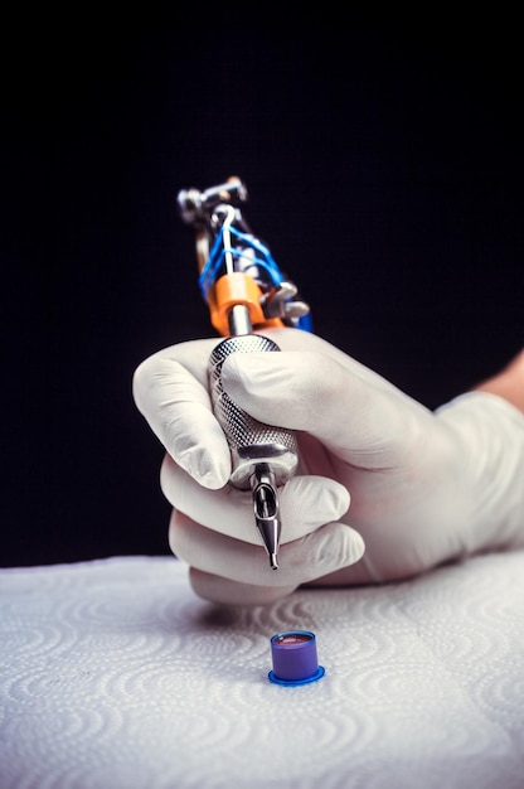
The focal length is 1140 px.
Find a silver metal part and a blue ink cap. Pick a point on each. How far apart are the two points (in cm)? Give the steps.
Silver metal part: pixel (244, 426), depth ≈ 36.2 cm
Blue ink cap: pixel (295, 658), depth ≈ 34.6 cm
Offset across the image ≈ 7.2 cm
Depth offset = 36.2 − 34.6 = 1.6 cm
Distance = √(offset across the image² + depth offset²) = √(7.2² + 1.6²) = 7.4 cm
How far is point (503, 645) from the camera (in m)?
0.36
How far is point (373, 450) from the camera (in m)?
0.41
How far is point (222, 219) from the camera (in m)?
0.42
